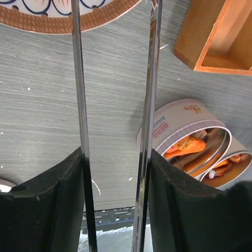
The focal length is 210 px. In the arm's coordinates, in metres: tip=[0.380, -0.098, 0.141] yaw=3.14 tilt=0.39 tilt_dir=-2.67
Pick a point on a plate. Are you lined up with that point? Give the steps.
Plate: pixel (29, 21)
Spot straight below the gripper: (80, 74)
Error right in the image ≈ -0.040 m
Error up in the image ≈ 0.069 m
Image right, in the arm's axes = (cos(yaw), sin(yaw)) = (cos(3.14), sin(3.14)) = (-1.000, 0.002)
Image up, in the arm's axes = (-sin(yaw), cos(yaw)) = (-0.002, -1.000)
Move = error right * image right + error up * image up = -0.040 * (-1.000, 0.002) + 0.069 * (-0.002, -1.000) = (0.040, -0.069) m
Target = tip + move = (0.380, -0.098) + (0.040, -0.069) = (0.420, -0.167) m
Distance to move = sqrt(0.040^2 + (-0.069)^2) = 0.080 m
Lined up (within 0.02 m)? 0.080 >= 0.02, so no
